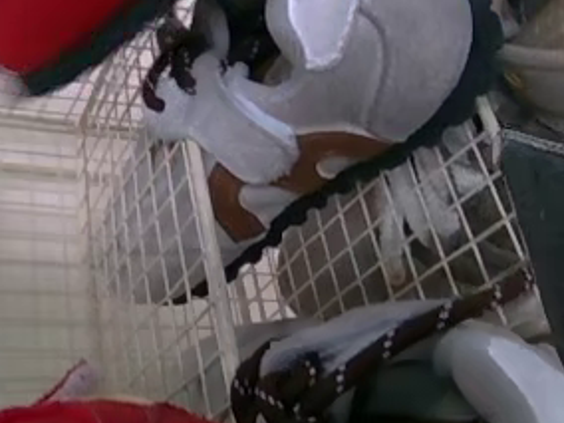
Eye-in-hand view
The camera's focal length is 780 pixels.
1. please estimate depth for the grey small shoes near (348, 48)
Report lengths in inches. Roughly is fine. Reply in plain English.
Roughly 8 inches from the viewpoint.
2. please estimate depth for the spot at (54, 416)
Report lengths in inches. Roughly is fine. Reply in plain English.
Roughly 5 inches from the viewpoint.
3. please estimate depth for the spot at (400, 20)
Report lengths in inches. Roughly is fine. Reply in plain English.
Roughly 8 inches from the viewpoint.
4. please estimate depth for the spot at (185, 30)
Report lengths in inches. Roughly is fine. Reply in plain English.
Roughly 8 inches from the viewpoint.
5. please estimate depth for the spot at (269, 396)
Report lengths in inches. Roughly is fine. Reply in plain English.
Roughly 7 inches from the viewpoint.
6. please estimate depth for the spot at (193, 134)
Report lengths in inches. Roughly is fine. Reply in plain English.
Roughly 8 inches from the viewpoint.
7. Can you tell me which is farther away, the spot at (447, 153) or the spot at (70, 181)? Reply in plain English.
The spot at (70, 181) is further.
